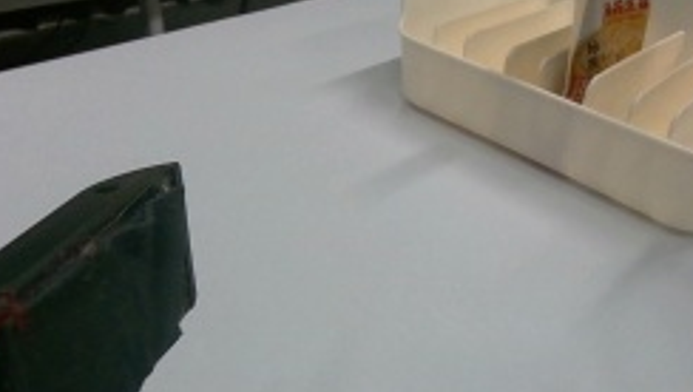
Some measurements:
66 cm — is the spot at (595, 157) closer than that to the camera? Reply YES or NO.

YES

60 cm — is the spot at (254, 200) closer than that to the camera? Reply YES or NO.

YES

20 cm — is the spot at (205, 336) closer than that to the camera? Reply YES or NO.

NO

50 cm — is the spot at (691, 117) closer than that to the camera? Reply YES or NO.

YES

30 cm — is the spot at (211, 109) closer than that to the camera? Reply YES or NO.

NO

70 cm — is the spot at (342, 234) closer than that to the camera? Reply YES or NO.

YES

